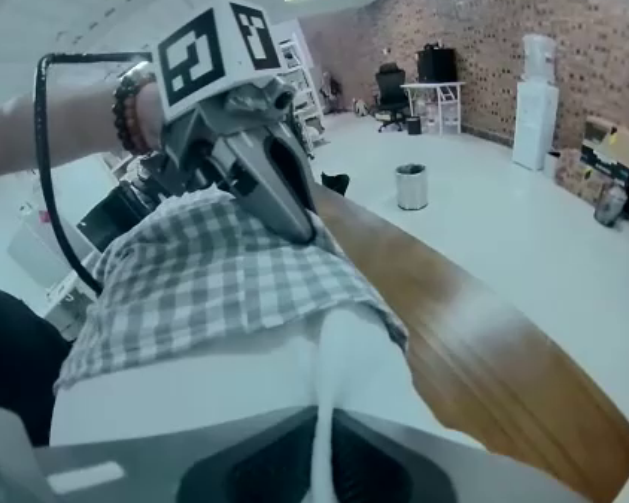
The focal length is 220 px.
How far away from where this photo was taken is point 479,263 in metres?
1.158

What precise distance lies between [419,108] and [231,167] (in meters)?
4.185

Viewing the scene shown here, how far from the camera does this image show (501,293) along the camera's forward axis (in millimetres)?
957

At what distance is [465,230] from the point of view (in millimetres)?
1401

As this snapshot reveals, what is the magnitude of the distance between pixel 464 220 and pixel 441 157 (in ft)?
4.384

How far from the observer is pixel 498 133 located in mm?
2334

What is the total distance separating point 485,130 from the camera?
8.244 ft

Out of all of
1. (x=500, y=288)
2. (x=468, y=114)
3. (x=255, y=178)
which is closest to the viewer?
(x=255, y=178)

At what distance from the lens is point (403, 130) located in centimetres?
359.0

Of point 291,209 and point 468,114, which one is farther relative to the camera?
point 468,114

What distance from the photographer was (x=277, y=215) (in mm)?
191

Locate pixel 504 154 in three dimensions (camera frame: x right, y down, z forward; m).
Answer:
(2.179, -1.238, 2.116)

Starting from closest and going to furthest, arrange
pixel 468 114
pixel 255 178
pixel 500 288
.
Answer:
pixel 255 178 < pixel 500 288 < pixel 468 114

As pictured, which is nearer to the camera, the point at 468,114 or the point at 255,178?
the point at 255,178

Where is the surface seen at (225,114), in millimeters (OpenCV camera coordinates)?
(-66, -104, 156)

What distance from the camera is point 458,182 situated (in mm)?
1895

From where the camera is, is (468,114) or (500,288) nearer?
(500,288)

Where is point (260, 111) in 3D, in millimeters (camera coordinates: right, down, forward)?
(-46, -119, 180)

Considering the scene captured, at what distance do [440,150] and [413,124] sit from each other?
931 millimetres

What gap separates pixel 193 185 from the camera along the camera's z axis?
0.203m

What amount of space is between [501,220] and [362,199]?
3.972 ft

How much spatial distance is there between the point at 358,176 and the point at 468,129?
197.2 cm

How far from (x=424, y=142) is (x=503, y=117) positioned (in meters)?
1.107
